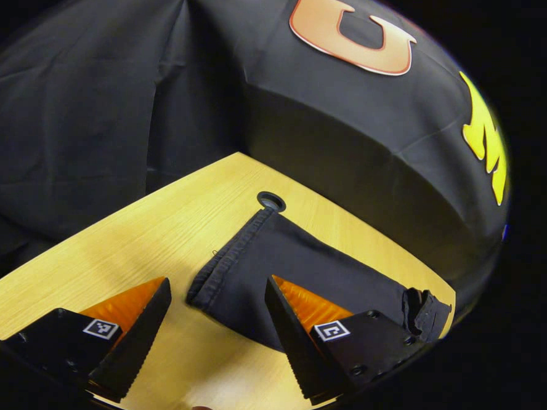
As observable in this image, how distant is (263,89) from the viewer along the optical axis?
1.061 feet

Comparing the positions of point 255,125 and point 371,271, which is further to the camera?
point 255,125

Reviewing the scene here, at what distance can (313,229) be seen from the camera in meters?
0.306

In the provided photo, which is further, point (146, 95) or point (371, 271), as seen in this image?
point (146, 95)

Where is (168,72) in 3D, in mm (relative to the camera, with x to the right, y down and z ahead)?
(-220, -363, 314)

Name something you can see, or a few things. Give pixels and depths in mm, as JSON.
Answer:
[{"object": "pale wooden table", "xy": [127, 250], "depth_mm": 143}]

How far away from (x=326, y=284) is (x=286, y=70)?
39.9 centimetres

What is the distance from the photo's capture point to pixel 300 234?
0.268 meters

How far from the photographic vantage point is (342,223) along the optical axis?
36.9 cm

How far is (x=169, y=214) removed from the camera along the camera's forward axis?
20.6 centimetres

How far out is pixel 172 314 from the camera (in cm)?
11.9

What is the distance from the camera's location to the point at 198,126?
16.53 inches

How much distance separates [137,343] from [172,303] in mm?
76

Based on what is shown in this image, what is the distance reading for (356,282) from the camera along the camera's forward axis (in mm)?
238

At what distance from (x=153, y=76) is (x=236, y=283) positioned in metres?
0.501

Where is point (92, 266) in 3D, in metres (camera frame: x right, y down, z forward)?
(-0.152, 0.064, 0.108)

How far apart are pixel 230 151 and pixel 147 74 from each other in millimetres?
307
